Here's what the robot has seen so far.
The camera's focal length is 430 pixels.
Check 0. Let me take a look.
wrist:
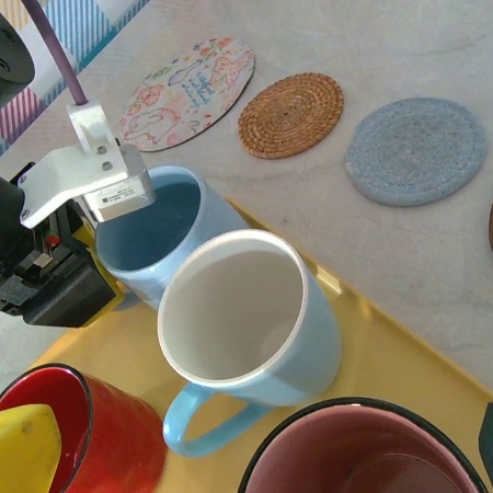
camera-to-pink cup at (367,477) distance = 9 in
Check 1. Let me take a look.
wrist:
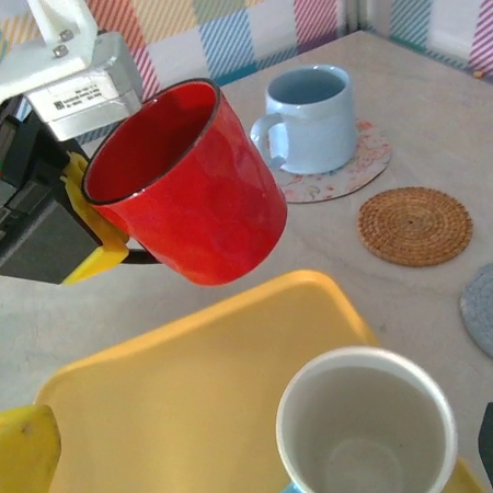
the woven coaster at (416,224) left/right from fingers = right: 6 in
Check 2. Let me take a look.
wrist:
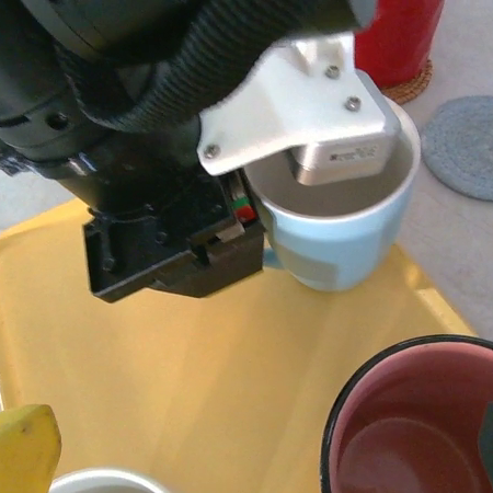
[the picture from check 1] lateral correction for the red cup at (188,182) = left
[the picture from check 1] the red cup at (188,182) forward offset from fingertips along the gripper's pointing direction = 5 in
